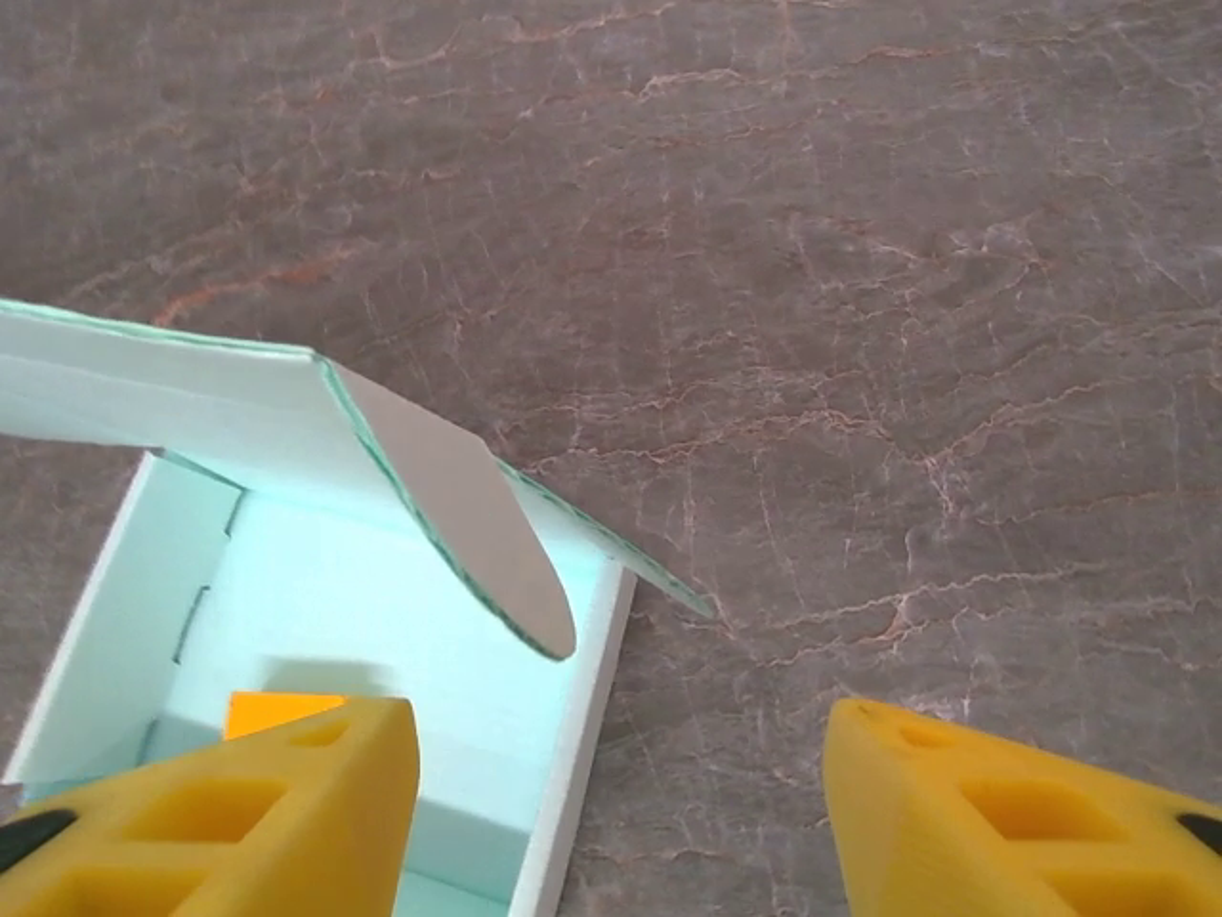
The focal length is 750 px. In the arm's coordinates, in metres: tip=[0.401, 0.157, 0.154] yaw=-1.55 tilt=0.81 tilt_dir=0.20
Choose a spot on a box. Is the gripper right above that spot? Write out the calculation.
Box: pixel (363, 593)
Going straight down, the gripper lands at: (705, 724)
Offset right in the image ~ -0.111 m
Offset up in the image ~ 0.041 m
Image right, in the arm's axes = (cos(yaw), sin(yaw)) = (cos(-1.55), sin(-1.55)) = (0.021, -1.000)
Image up, in the arm's axes = (-sin(yaw), cos(yaw)) = (1.000, 0.021)
Move = offset right * image right + offset up * image up = -0.111 * (0.021, -1.000) + 0.041 * (1.000, 0.021) = (0.039, 0.112) m
Target = tip + move = (0.401, 0.157) + (0.039, 0.112) = (0.440, 0.269) m
Length of the move = sqrt(0.039**2 + 0.112**2) = 0.119 m
Lined up (within 0.02 m)? 0.119 >= 0.02, so no
